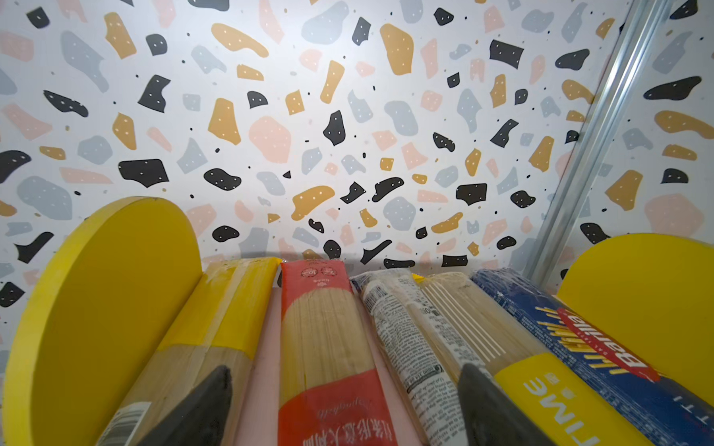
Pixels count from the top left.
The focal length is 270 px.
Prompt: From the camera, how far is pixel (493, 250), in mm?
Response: about 517 millimetres

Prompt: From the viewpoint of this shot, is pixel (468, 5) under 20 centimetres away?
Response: no

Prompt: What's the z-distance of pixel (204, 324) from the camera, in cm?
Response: about 23.1 centimetres

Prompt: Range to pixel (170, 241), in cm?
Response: about 23.5 centimetres

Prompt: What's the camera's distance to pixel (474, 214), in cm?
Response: about 48.1 centimetres

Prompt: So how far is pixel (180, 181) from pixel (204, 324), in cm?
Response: about 22.7 centimetres

